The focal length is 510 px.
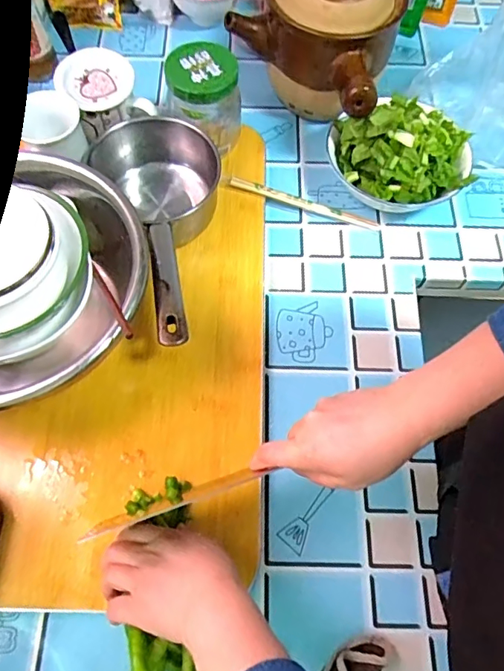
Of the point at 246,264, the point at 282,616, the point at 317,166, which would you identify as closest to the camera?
the point at 282,616

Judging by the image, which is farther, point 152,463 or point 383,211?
point 383,211

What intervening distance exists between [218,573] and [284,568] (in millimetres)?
130

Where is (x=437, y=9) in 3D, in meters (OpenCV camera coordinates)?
(0.300, -0.527, 0.818)

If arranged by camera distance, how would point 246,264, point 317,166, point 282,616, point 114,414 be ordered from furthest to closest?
point 317,166 > point 246,264 > point 114,414 > point 282,616

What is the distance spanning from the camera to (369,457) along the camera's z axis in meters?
0.36

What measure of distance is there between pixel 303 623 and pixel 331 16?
657 millimetres

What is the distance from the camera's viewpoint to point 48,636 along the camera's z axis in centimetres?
46.2

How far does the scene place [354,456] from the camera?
0.36 metres

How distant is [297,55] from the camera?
0.63 m

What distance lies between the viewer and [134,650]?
391 millimetres

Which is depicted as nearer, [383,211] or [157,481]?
[157,481]

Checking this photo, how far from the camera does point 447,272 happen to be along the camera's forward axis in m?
0.63

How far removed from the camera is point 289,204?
65.8 centimetres

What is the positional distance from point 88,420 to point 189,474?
12.2 cm

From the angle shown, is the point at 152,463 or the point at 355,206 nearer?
the point at 152,463

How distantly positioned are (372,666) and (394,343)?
0.32m

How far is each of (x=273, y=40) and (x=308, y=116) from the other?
0.12 meters

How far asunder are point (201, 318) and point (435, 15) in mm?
663

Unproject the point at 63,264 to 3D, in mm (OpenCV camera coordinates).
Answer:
(-200, -76, 538)

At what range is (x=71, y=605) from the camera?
45.6 centimetres

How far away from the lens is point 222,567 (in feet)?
1.26

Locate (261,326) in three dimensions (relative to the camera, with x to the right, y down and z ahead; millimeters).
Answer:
(11, -10, 583)
